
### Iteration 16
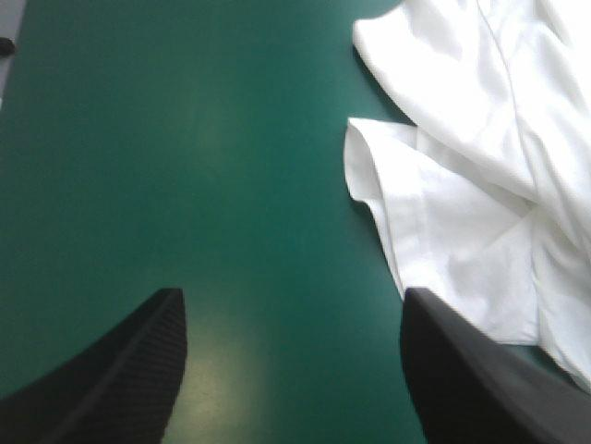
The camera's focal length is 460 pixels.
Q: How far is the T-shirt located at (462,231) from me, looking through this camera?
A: 28.4 centimetres
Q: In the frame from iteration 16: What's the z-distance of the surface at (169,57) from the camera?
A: 37.3 centimetres

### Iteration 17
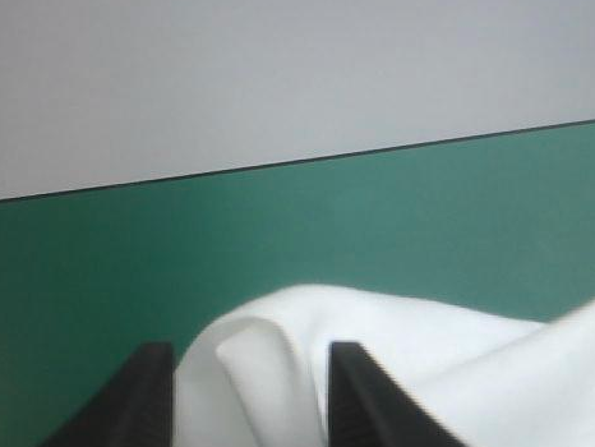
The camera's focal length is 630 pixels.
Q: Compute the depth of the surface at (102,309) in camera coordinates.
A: 25.1 centimetres
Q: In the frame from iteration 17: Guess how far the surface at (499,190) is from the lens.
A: 28.0 centimetres

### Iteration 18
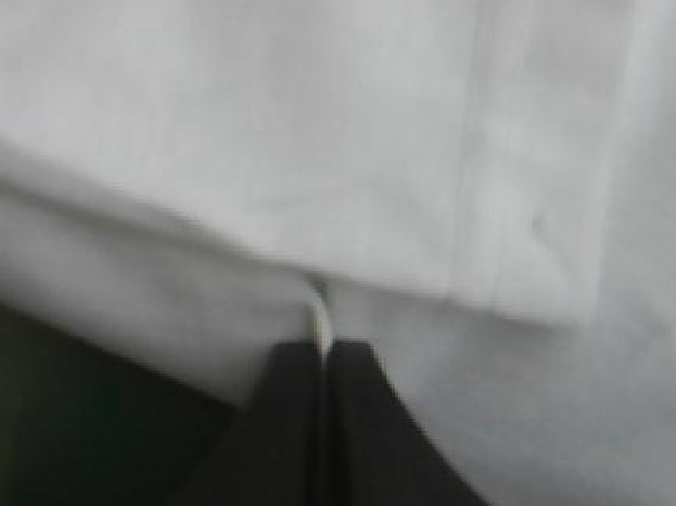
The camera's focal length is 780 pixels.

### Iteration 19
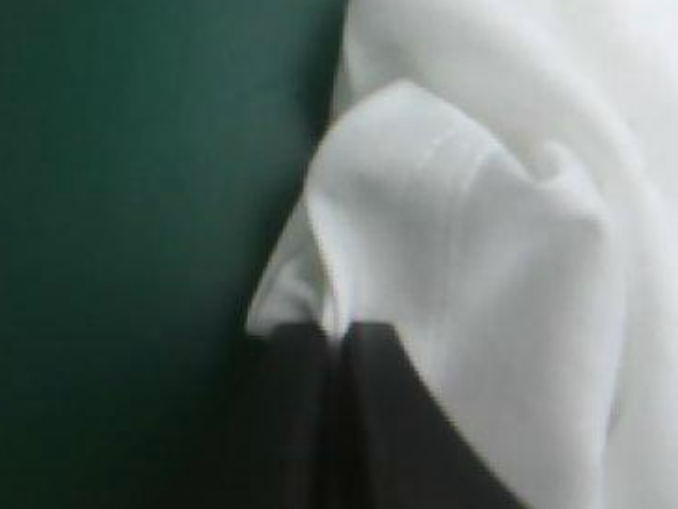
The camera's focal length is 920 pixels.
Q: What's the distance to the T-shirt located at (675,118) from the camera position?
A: 15.2 centimetres

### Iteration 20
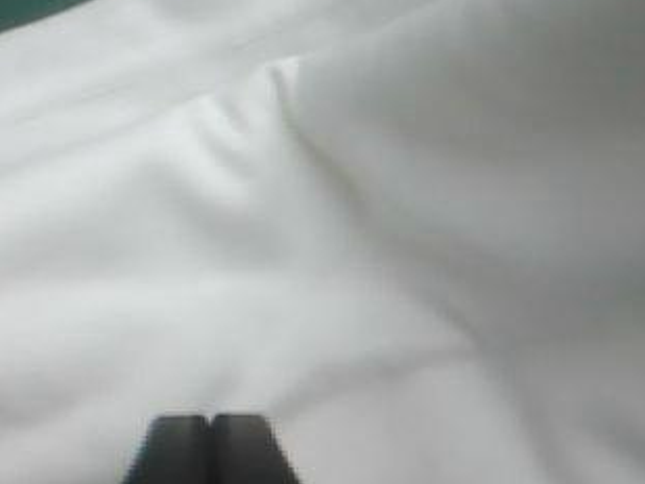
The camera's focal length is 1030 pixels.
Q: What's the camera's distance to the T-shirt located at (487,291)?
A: 21.5 centimetres
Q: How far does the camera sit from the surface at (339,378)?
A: 21.2 centimetres
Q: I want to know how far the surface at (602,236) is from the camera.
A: 21.3 centimetres
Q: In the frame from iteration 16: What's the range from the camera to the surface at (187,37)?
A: 37.7 centimetres
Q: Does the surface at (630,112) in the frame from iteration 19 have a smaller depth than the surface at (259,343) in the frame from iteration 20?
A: yes
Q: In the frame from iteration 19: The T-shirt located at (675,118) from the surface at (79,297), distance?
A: 9.9 centimetres
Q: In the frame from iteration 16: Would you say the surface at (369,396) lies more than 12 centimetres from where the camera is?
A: yes
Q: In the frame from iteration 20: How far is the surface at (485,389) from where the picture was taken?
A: 21.8 centimetres
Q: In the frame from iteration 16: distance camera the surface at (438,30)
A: 33.2 centimetres
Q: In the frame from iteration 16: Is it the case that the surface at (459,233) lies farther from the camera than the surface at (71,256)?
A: no
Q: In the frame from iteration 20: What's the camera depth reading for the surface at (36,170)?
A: 20.4 centimetres
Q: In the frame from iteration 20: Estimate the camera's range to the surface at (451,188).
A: 21.4 centimetres
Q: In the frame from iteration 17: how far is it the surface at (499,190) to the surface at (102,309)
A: 17.5 centimetres
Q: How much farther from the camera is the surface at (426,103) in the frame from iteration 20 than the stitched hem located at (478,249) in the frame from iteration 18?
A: 8.5 centimetres
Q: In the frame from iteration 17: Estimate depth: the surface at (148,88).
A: 31.6 centimetres
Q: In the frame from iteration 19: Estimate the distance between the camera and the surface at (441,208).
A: 13.4 centimetres
